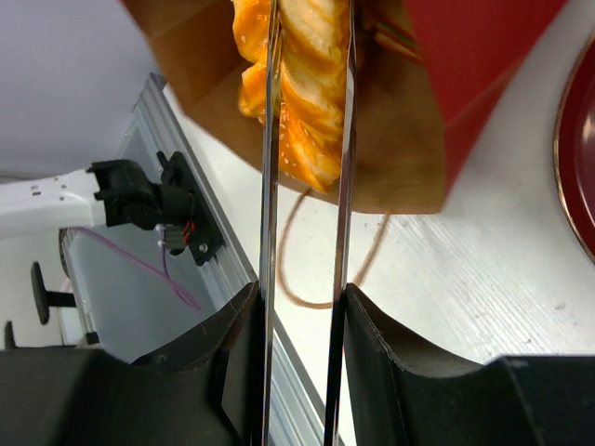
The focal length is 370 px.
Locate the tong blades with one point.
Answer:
(271, 185)

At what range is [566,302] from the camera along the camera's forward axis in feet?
0.904

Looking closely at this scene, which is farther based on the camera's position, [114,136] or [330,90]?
[114,136]

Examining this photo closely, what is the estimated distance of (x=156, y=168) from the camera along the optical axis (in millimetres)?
674

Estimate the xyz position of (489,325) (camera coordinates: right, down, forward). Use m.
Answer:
(0.158, 0.083, 0.311)

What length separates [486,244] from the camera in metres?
0.313

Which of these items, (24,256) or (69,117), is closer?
(69,117)

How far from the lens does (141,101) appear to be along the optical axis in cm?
71.9

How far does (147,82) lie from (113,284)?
1.411 feet

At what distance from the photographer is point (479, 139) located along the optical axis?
1.037 ft

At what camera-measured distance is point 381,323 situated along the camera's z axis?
0.102 meters

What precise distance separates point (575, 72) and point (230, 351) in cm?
30.2

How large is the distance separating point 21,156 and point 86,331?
42.8cm

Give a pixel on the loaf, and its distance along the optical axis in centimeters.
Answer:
(307, 102), 18.9 centimeters

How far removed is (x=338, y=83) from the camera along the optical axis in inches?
7.09

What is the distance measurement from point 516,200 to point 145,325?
25.88 inches

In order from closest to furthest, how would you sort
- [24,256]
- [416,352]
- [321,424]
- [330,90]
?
1. [416,352]
2. [330,90]
3. [321,424]
4. [24,256]

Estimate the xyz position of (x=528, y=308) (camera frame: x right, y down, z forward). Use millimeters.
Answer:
(180, 64, 292)

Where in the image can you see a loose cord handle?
(282, 252)

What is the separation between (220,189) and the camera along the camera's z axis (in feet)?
1.830
